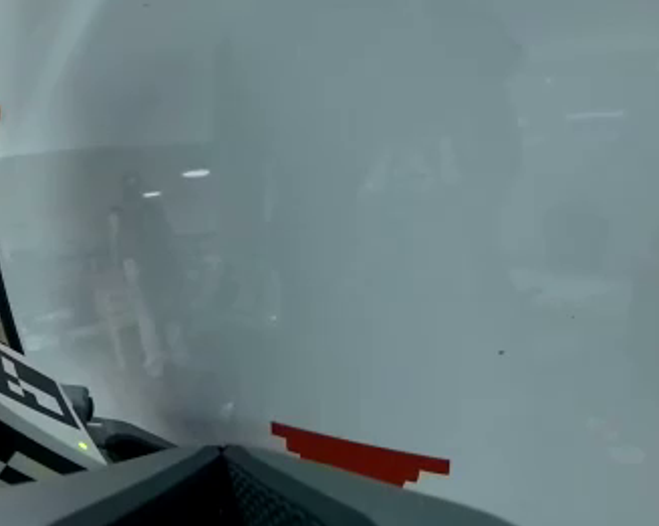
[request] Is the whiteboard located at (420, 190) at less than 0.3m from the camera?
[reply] Yes.
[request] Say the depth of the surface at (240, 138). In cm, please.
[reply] ~15cm.
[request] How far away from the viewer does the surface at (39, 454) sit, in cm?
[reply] ~7cm.
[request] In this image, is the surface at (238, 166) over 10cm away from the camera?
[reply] Yes.
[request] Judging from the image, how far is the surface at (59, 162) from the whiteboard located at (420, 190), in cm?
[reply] ~30cm.
